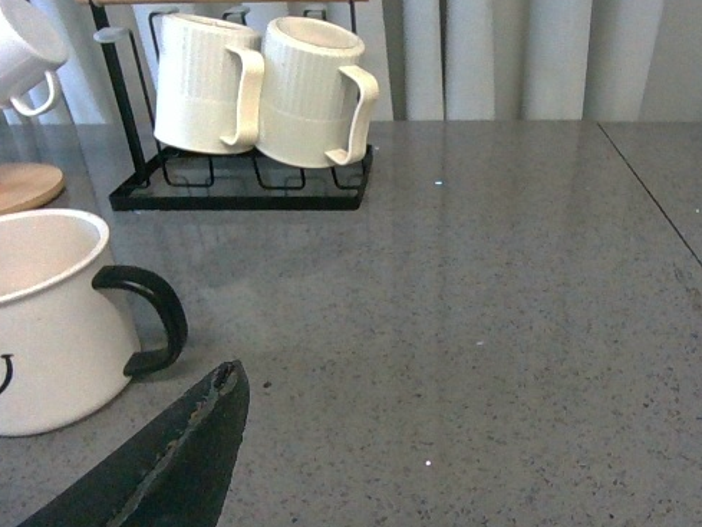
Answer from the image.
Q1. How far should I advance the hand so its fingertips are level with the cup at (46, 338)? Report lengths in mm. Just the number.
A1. 131

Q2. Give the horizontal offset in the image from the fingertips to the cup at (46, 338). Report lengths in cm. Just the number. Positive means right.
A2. -18

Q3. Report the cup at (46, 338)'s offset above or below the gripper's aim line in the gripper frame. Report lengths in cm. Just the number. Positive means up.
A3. -10

